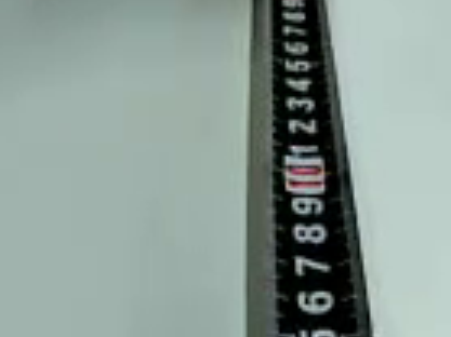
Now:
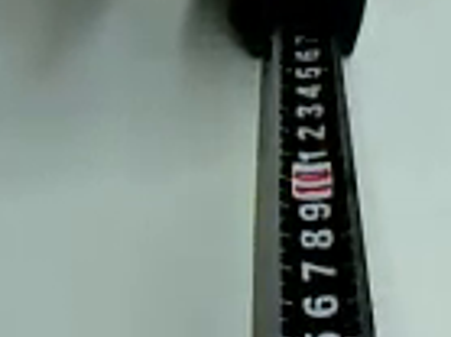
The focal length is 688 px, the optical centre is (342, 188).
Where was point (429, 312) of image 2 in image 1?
[400, 143]
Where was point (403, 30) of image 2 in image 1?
out of view
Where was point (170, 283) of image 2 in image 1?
[186, 127]
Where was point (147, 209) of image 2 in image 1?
[164, 78]
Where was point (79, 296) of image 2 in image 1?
[109, 140]
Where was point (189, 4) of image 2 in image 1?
out of view
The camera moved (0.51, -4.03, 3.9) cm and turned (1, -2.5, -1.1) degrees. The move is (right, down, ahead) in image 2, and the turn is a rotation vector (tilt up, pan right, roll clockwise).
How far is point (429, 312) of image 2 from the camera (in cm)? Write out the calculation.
Same point in image 1: (400, 143)
Lens distortion: small
Without the rotation = (400, 143) rotated by (-1, 2.5, 1.1) degrees = (431, 156)
Shift in y = 156 - 312 = -156 px
Pixels from centre = 156 - 188 = -32 px
Depth = (focal length * move down - pixels from centre * move ahead) / shift = (688 * (-4.03) - (-32) * 3.9) / (-156) = (-2772.64 - (-124.8)) / (-156) = -2647.84 / (-156) = 17.0 cm
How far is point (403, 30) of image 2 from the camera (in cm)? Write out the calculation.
Same point in image 1: out of view, so can't triangulate
Depth by eye: about 25.5 cm
